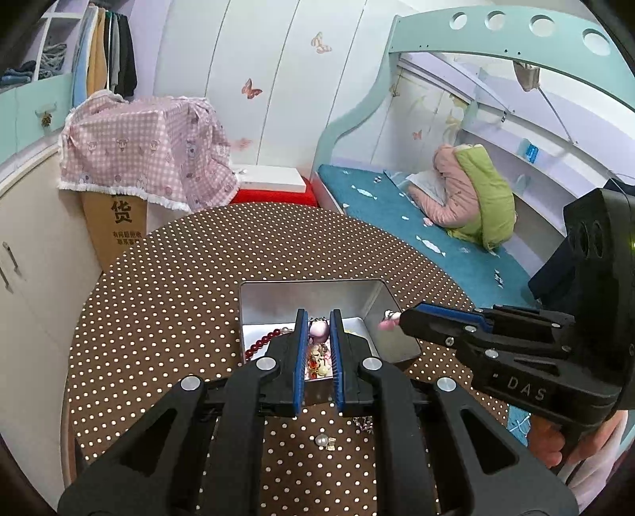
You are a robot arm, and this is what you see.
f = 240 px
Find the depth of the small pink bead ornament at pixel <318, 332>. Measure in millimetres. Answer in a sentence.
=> In camera coordinates, the small pink bead ornament at pixel <318, 332> has a depth of 123 millimetres.
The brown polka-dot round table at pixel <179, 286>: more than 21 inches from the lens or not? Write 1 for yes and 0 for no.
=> 0
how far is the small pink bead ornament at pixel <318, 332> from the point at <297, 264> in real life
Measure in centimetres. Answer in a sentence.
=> The Euclidean distance from the point at <297, 264> to the small pink bead ornament at pixel <318, 332> measures 22.0 centimetres.
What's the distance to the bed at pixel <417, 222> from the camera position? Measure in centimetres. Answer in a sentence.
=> The distance between the lens and the bed at pixel <417, 222> is 124.2 centimetres.
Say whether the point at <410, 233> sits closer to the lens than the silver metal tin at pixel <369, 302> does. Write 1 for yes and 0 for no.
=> 0
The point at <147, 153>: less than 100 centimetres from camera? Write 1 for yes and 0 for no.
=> 1
